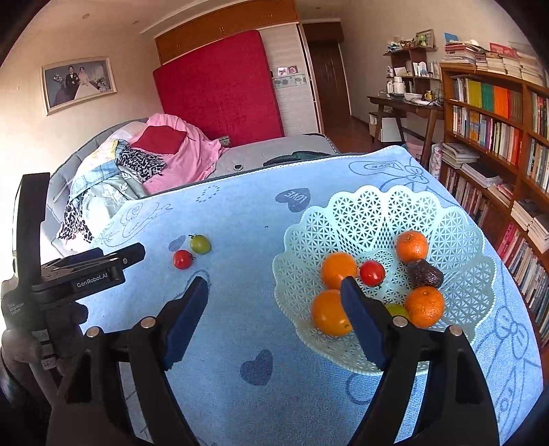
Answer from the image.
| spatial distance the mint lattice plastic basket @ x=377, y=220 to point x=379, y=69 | 3420 mm. |
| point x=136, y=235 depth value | 376 mm. |
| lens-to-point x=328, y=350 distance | 122 mm. |
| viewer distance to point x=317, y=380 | 140 mm. |
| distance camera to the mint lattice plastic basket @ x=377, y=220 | 239 mm. |
